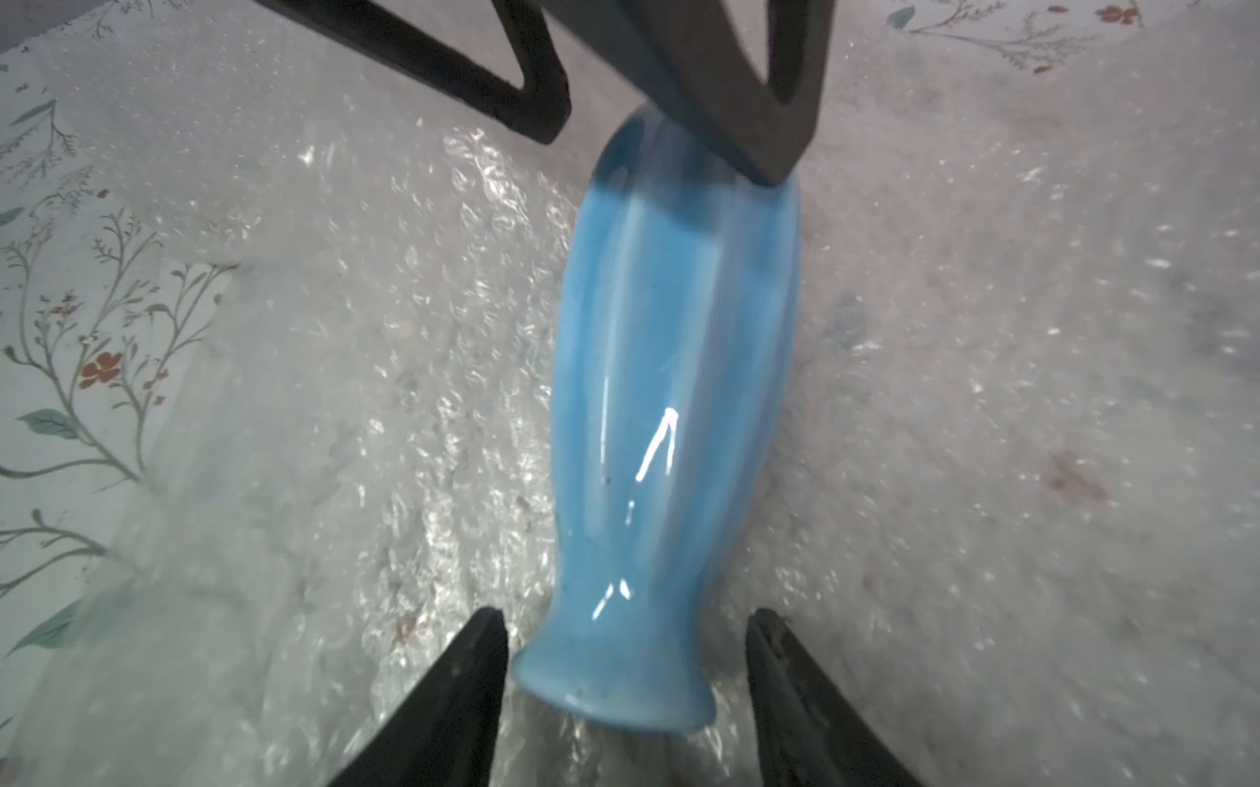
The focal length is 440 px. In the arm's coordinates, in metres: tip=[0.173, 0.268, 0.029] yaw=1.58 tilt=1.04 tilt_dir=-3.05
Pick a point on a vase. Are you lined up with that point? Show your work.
Vase: at (674, 408)
Going straight down, the gripper lands at: (627, 636)
Offset right in the picture ~ 0.013 m
Offset up in the picture ~ 0.033 m
Picture right, in the arm's axes = (cos(yaw), sin(yaw)) = (cos(1.58), sin(1.58)) = (-0.009, 1.000)
Picture up, in the arm's axes = (-sin(yaw), cos(yaw)) = (-1.000, -0.009)
Move = offset right * picture right + offset up * picture up = 0.013 * (-0.009, 1.000) + 0.033 * (-1.000, -0.009) = (-0.033, 0.013) m
Target = tip + move = (0.173, 0.268) + (-0.033, 0.013) = (0.140, 0.281) m
Distance to move = sqrt((-0.033)**2 + 0.013**2) = 0.035 m
Lined up (within 0.02 m)? 0.035 >= 0.02, so no
